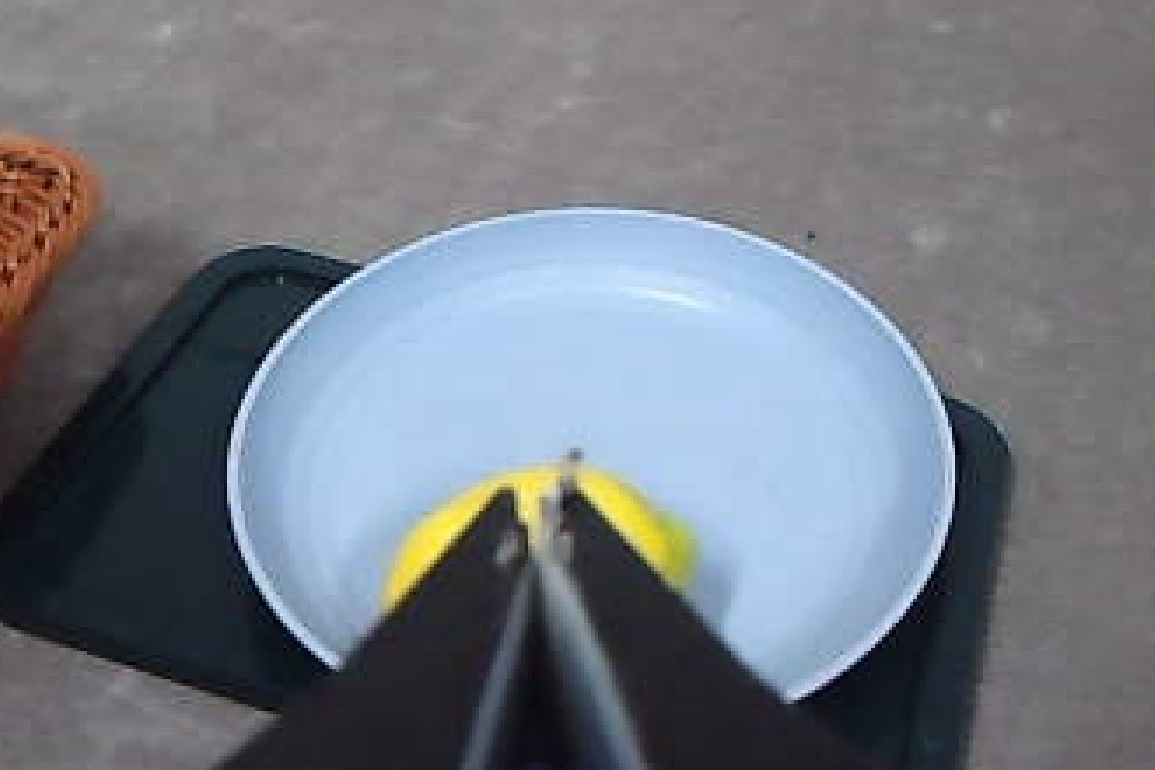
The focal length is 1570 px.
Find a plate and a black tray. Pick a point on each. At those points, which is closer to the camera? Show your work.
Plate: pixel (666, 344), depth ≈ 48.7 cm
Black tray: pixel (106, 554), depth ≈ 43.8 cm
Depths: 43.8 < 48.7
Closer: black tray
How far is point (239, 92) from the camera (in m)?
0.63
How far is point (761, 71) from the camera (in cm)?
63.5
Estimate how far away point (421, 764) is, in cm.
8.6
